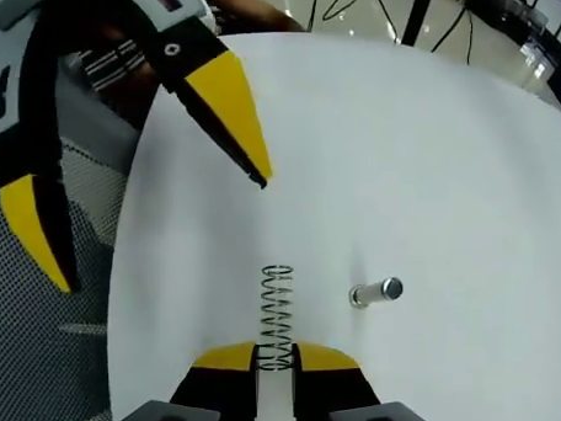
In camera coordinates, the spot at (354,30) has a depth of 1517 millimetres.
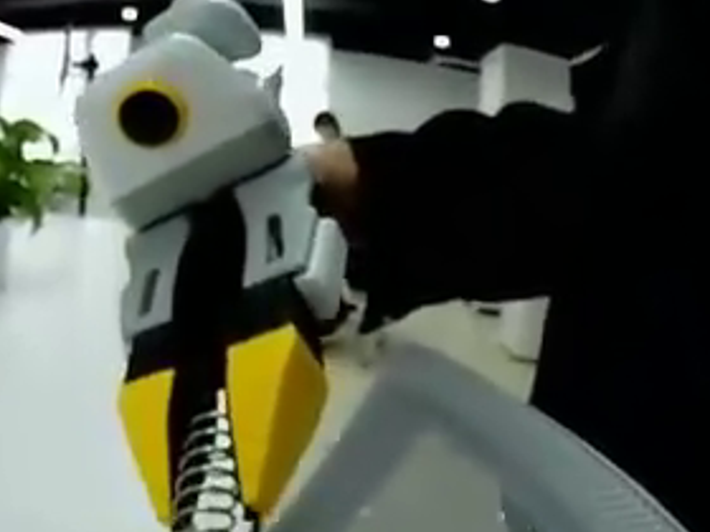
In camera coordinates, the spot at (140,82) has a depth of 173 millimetres.
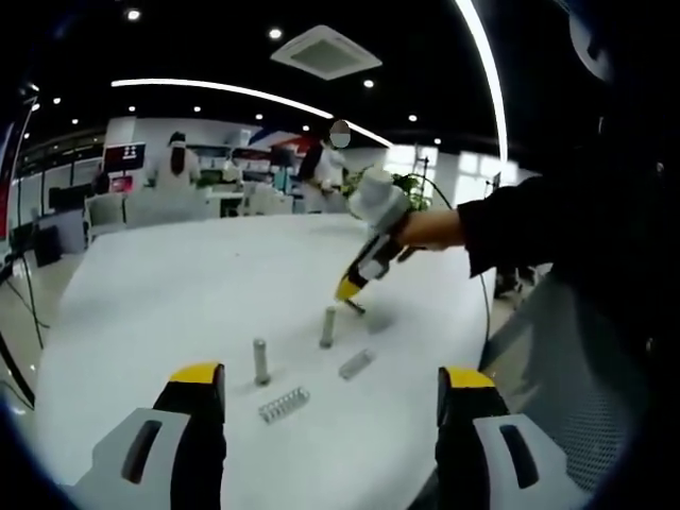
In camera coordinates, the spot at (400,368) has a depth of 258 millimetres.
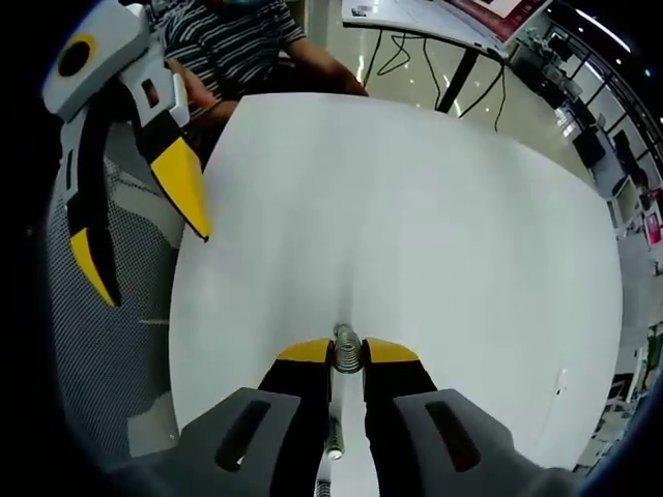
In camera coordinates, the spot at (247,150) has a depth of 248 millimetres.
